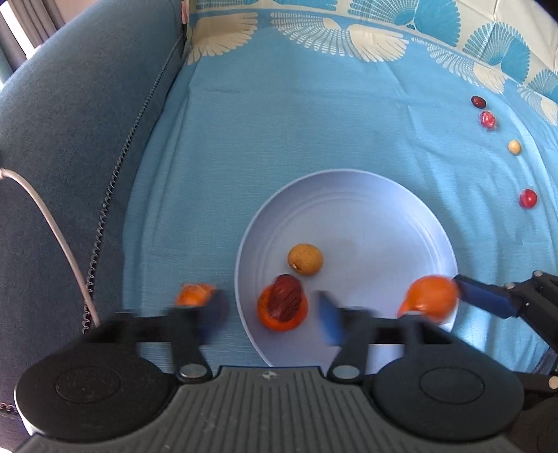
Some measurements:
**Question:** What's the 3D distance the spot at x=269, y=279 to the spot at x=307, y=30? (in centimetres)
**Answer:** I'd say 44.3 centimetres.

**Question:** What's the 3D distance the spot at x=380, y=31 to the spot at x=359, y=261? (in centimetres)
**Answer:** I'd say 47.0 centimetres.

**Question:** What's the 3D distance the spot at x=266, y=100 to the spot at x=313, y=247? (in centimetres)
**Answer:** I'd say 20.4 centimetres.

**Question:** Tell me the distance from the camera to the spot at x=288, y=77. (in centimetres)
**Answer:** It's 31.9 centimetres away.

